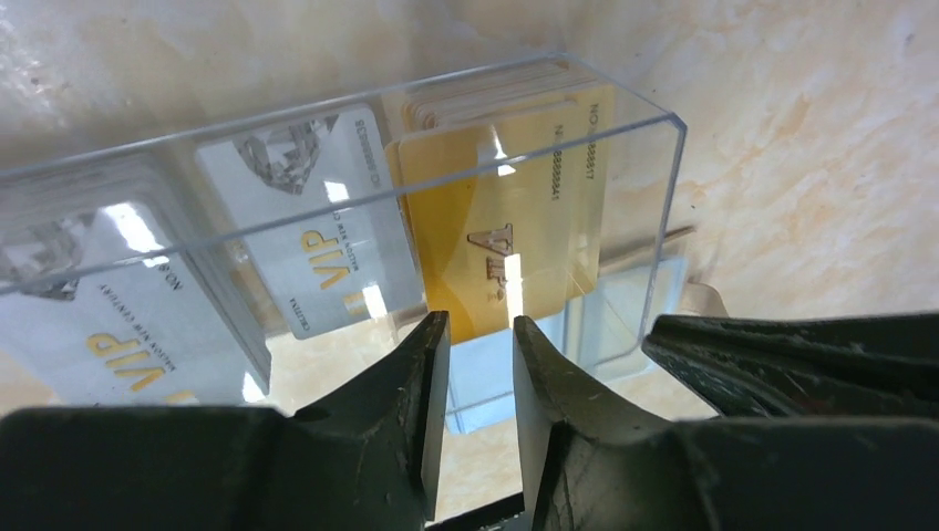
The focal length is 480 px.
| tool tip to the card at (333, 260) along axis (inches) | 1.3 |
| sideways move to the card at (333, 260) (inches; count right as positive) | -2.1 |
